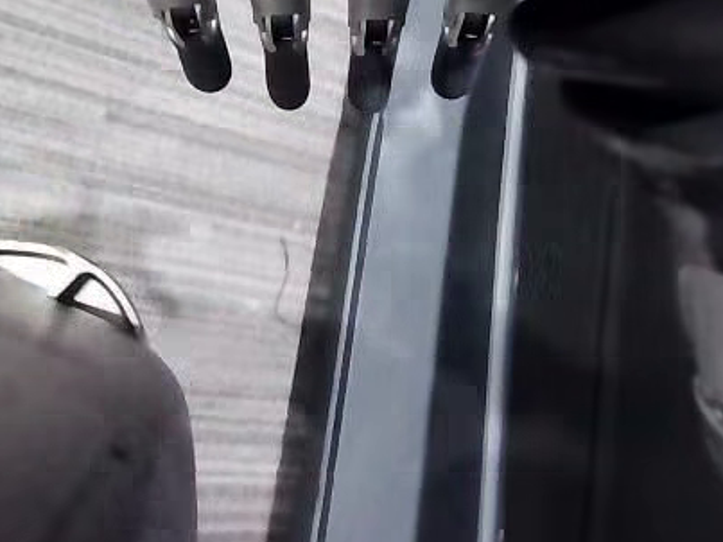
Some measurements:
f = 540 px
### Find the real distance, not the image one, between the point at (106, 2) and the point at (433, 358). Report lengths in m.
0.504

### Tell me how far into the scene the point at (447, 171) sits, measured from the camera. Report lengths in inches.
22.9

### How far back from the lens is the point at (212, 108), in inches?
23.7

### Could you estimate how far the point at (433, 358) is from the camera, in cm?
57.5

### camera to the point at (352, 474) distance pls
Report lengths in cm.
54.1

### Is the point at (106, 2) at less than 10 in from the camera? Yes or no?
No

